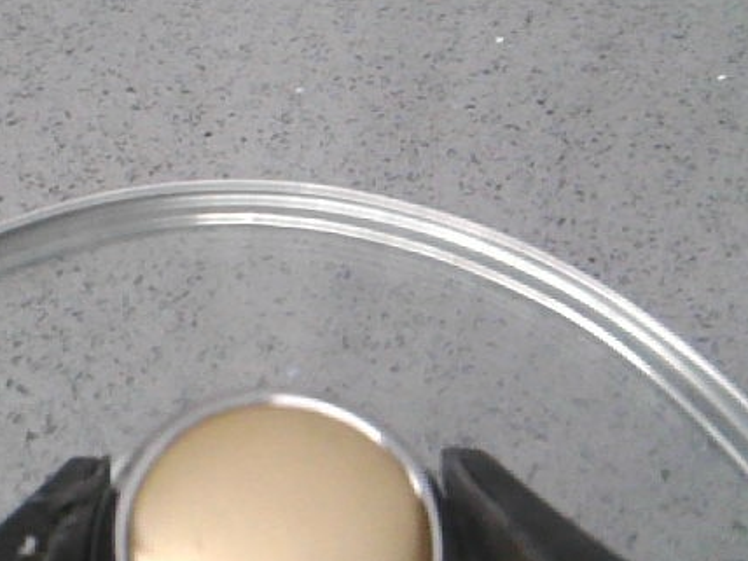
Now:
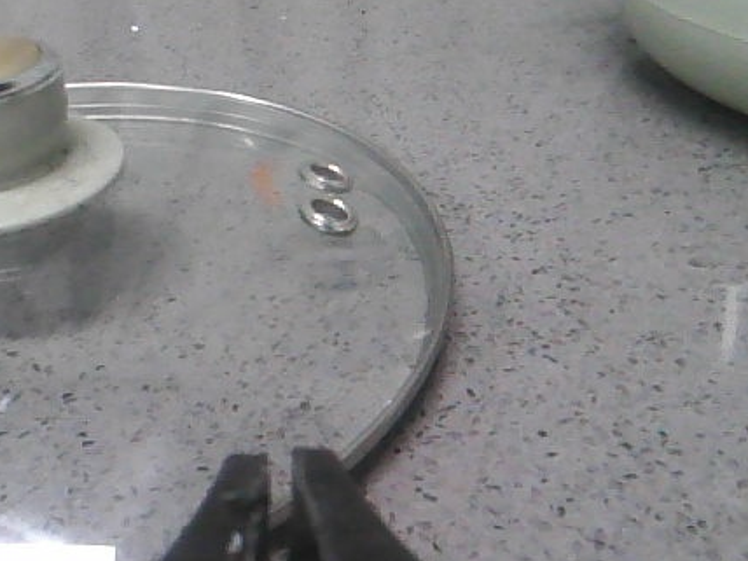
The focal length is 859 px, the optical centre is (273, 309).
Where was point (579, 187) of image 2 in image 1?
out of view
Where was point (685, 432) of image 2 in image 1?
out of view
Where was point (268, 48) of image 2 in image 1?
[685, 168]
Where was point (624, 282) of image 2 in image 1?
out of view
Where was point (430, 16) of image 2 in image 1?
out of view
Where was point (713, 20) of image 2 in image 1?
out of view
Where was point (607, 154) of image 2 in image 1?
out of view
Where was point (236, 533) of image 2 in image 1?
on the gripper
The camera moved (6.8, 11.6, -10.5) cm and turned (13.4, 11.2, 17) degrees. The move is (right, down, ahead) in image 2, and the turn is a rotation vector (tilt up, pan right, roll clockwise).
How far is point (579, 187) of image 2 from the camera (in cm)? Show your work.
Match in image 1: out of view, so can't triangulate
Depth ≈ 27.9 cm
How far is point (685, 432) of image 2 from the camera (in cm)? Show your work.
Match in image 1: out of view, so can't triangulate
Depth ≈ 18.8 cm
